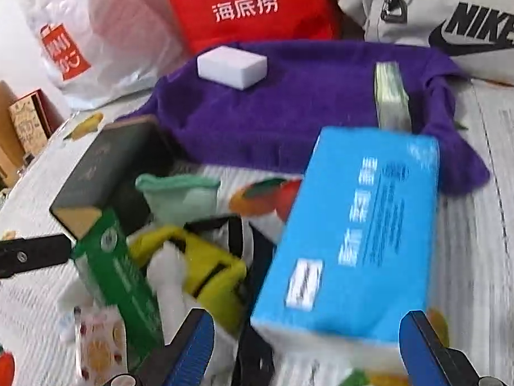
Prompt: Which fits the blank to make this false, closer to or farther from: 'the white sponge is ___ the camera than the yellow plush'?
Response: closer to

Prompt: Which of the blue tissue pack or the yellow plush would a right-to-left scan of the image pass over first?
Response: the blue tissue pack

Prompt: If the blue tissue pack gets towed away from the middle of the image, which side goes first, left or right?
Response: right

